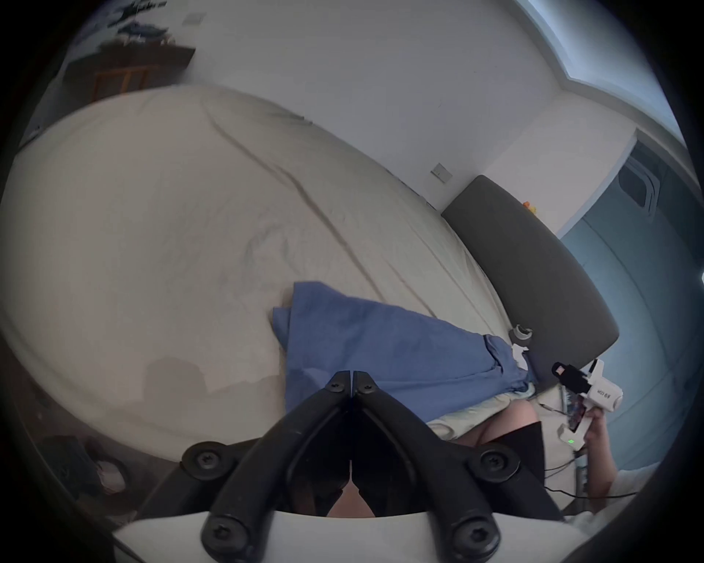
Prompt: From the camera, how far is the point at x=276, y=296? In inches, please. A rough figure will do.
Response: 8 inches

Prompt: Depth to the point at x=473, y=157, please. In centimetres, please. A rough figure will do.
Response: 125 centimetres

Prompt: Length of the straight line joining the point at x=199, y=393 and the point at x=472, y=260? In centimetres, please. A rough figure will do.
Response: 130 centimetres

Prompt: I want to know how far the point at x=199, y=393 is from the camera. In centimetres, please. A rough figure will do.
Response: 11 centimetres

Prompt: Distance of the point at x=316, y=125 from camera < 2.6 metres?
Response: Yes

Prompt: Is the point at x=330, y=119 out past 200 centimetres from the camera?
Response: No

